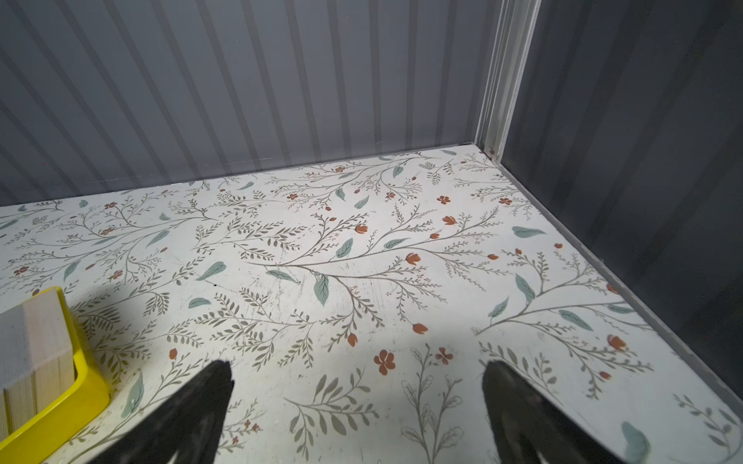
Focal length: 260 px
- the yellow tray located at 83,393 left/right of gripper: left
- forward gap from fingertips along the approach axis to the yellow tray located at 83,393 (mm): 47
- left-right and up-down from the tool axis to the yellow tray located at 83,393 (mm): 190 to the left and 86 down
